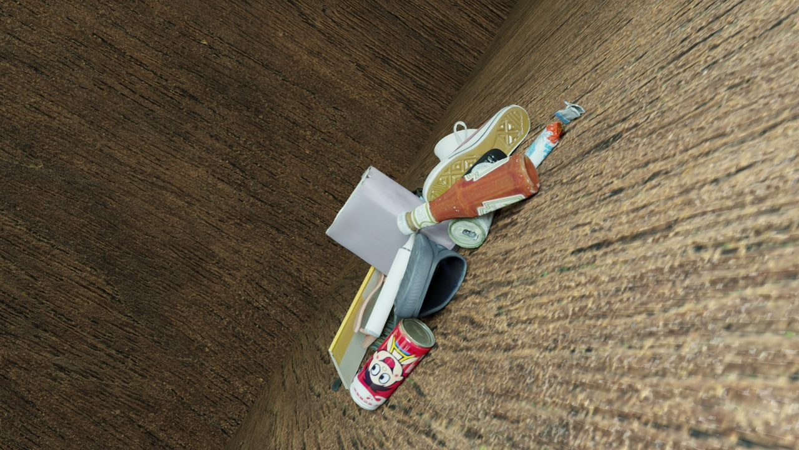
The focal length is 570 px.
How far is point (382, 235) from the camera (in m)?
0.93
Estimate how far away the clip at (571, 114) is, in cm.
78.7
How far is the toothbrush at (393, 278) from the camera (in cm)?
89.4
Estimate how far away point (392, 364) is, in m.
0.74
